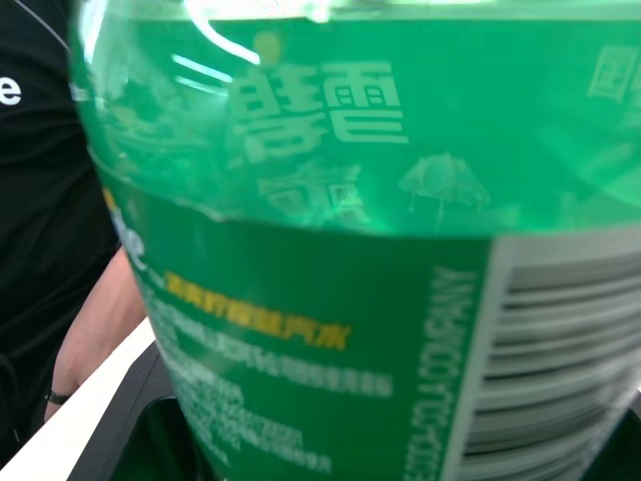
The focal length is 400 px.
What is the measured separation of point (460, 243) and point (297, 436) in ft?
0.247

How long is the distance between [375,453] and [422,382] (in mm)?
33

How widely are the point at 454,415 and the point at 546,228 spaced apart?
5.9 cm

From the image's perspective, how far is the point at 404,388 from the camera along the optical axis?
9.6cm

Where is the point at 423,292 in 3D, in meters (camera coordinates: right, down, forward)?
(0.023, 0.011, 0.089)

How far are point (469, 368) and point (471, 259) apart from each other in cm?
6.1

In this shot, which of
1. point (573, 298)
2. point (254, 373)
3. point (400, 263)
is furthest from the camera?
point (573, 298)

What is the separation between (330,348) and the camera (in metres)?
0.136

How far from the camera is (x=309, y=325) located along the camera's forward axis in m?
0.126

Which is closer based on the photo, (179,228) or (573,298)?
(179,228)

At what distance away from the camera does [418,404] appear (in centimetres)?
9.7

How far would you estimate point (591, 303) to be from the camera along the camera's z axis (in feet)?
0.418

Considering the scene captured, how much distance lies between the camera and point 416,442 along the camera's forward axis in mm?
108

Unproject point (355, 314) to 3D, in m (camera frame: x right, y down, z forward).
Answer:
(0.011, 0.023, 0.125)

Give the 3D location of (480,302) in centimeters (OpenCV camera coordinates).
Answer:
(5.1, 1.9, 12.5)

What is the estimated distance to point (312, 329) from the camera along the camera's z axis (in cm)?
12.8

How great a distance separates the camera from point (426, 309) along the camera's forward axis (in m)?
0.091

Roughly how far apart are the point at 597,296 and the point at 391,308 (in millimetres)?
68

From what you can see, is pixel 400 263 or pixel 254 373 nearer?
pixel 400 263

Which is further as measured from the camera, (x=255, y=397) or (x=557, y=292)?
(x=557, y=292)

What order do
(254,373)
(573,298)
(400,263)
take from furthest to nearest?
(573,298), (254,373), (400,263)

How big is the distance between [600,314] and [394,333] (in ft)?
0.270

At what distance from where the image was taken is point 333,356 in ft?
0.429
